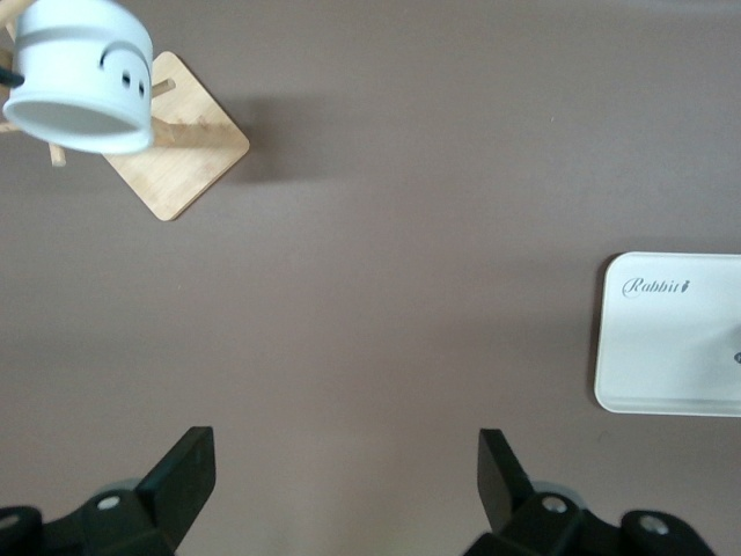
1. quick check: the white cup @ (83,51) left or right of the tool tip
left
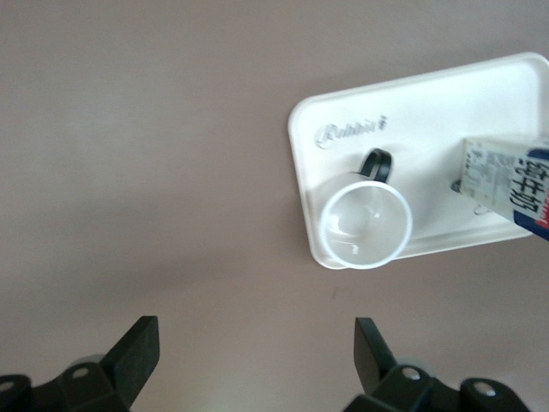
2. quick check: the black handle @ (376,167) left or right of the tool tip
right
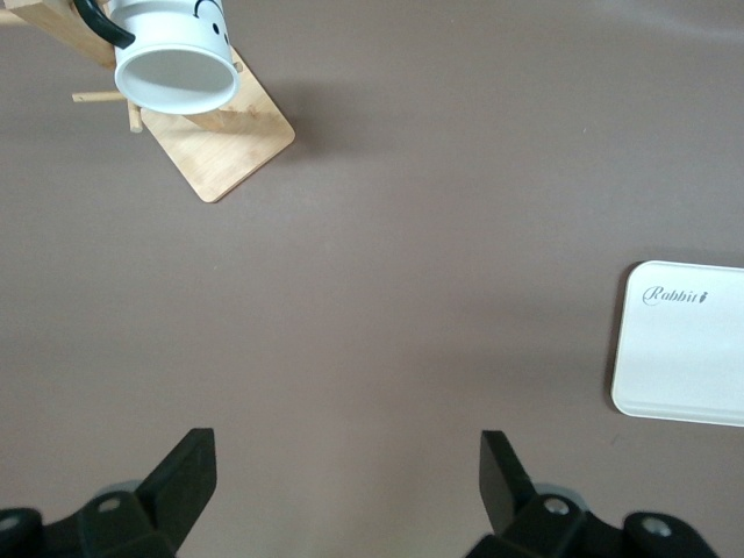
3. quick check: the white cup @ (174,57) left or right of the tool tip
left
